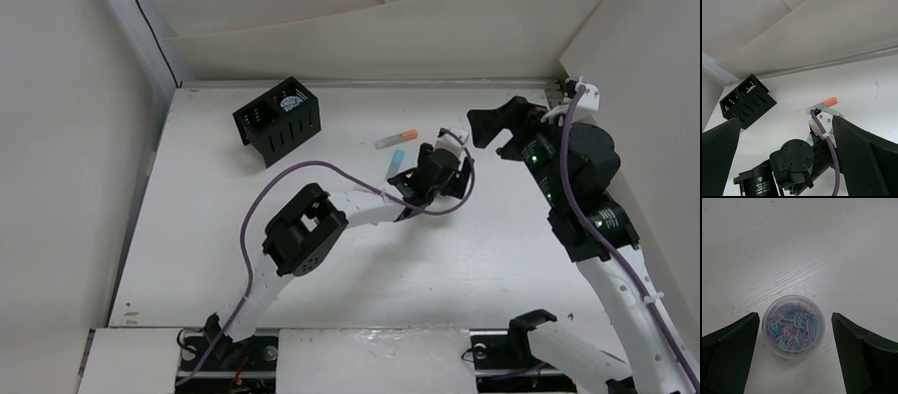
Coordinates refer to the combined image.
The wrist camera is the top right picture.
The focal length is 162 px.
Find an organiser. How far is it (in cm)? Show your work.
Pixel: (747, 104)
Endpoints: (733, 89), (758, 118)
Apparent size = sqrt((758 - 733)**2 + (118 - 89)**2) = 38 px
Actual size ~ 16.1 cm
Distance = focal length * actual size / apparent size = 162 * 16.1 / 38 = 68.6 cm
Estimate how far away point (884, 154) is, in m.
0.067
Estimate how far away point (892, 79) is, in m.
0.522
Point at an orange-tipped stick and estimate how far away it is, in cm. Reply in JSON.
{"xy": [823, 104], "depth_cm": 57.9}
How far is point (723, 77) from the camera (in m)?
1.067
